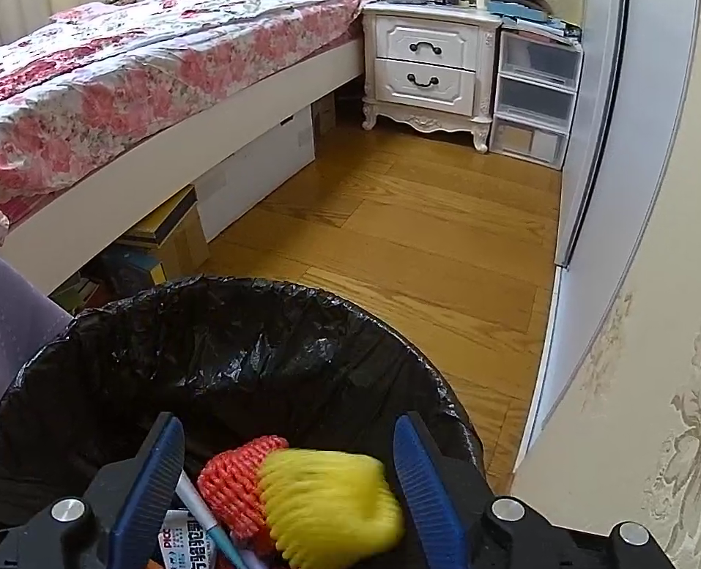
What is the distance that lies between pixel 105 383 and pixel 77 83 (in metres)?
0.69

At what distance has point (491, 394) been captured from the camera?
2.964 ft

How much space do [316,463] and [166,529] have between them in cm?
11.8

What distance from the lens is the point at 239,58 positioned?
3.480 ft

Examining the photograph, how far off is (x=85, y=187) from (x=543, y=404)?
1006mm

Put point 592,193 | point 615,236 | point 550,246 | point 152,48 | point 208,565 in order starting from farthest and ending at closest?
point 550,246 > point 592,193 > point 152,48 > point 615,236 > point 208,565

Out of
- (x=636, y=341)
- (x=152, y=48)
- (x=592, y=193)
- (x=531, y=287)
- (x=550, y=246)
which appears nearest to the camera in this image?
(x=636, y=341)

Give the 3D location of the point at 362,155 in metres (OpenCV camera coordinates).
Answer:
(0.055, -0.495, 1.695)

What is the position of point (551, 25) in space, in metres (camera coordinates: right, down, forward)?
(0.789, -0.978, 1.389)

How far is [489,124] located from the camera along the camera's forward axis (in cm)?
166.0

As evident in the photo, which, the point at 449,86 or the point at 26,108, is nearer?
the point at 26,108

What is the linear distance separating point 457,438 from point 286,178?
1.42 m

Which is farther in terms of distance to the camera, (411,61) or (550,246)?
(411,61)

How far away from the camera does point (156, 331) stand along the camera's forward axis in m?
0.27

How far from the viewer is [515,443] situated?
2.665ft

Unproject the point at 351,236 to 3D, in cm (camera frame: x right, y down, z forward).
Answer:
(0.3, -14.0, 130.7)

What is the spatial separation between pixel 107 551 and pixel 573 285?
1.09 metres

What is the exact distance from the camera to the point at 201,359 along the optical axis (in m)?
0.28

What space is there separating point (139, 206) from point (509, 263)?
3.181ft

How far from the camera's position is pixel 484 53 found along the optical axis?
148.3 cm

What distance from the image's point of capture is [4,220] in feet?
1.81

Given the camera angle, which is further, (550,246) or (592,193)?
(550,246)

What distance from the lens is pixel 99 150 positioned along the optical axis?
764mm
